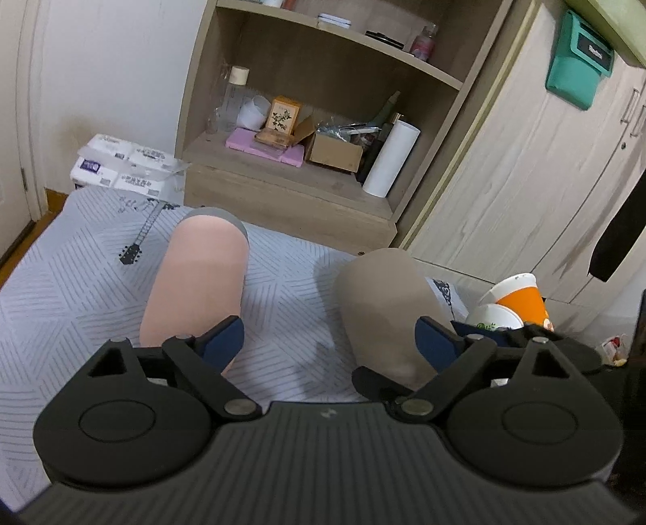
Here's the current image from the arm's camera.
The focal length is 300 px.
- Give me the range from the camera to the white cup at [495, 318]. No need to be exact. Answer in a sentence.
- The camera sees the white cup at [495, 318] at a depth of 24 centimeters.
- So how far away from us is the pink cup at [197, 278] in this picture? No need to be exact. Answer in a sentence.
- The pink cup at [197, 278] lies at roughly 17 centimeters from the camera.
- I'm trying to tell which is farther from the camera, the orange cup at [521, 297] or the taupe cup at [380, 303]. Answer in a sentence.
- Of the orange cup at [521, 297] and the taupe cup at [380, 303], the camera is farther from the orange cup.
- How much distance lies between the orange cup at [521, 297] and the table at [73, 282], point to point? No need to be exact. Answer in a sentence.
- As the crow flies, the orange cup at [521, 297] to the table at [73, 282] is 43 centimeters.
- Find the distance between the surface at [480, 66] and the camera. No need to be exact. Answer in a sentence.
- In camera coordinates, the surface at [480, 66] has a depth of 42 centimeters.
